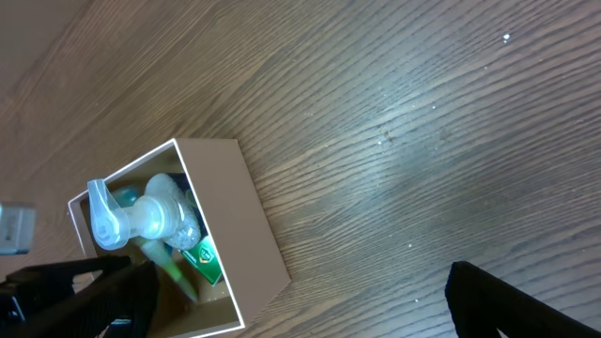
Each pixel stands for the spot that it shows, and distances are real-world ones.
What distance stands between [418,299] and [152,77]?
43.7 cm

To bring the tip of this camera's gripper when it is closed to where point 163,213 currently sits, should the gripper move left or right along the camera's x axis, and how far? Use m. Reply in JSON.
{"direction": "left", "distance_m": 0.120}

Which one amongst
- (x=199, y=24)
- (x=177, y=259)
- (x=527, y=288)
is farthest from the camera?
(x=177, y=259)

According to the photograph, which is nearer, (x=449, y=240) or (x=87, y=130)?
(x=449, y=240)

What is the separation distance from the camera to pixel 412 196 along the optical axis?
304mm

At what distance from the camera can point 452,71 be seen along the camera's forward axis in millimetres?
283

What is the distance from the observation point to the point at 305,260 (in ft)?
1.163

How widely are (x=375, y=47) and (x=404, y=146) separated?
105mm

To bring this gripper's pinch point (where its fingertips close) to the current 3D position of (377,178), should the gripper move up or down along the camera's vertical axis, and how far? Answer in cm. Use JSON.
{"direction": "up", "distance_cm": 2.3}

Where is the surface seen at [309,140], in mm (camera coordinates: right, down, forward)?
(13, -31, 343)

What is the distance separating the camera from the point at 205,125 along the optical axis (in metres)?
0.398

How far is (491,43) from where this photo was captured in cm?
27.0

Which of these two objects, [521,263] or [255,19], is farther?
[255,19]

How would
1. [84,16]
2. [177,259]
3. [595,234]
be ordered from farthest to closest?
[84,16]
[177,259]
[595,234]

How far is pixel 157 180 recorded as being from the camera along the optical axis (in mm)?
299

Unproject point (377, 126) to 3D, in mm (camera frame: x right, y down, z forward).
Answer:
(82, -43, 313)

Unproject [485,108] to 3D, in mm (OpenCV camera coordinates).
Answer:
(171, -54, 275)

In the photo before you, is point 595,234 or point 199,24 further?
point 199,24

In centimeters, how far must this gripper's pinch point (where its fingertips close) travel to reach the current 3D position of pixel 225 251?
20.4

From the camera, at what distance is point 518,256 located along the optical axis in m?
0.272

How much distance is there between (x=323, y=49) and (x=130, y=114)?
1.005 ft

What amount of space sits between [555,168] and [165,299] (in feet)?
1.528

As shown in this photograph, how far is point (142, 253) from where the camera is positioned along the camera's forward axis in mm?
387

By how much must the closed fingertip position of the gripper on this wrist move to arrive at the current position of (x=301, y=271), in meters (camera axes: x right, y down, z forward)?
(0.005, 0.087, 0.263)

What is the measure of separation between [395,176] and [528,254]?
0.437 ft

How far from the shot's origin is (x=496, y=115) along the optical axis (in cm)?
27.2

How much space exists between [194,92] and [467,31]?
318mm
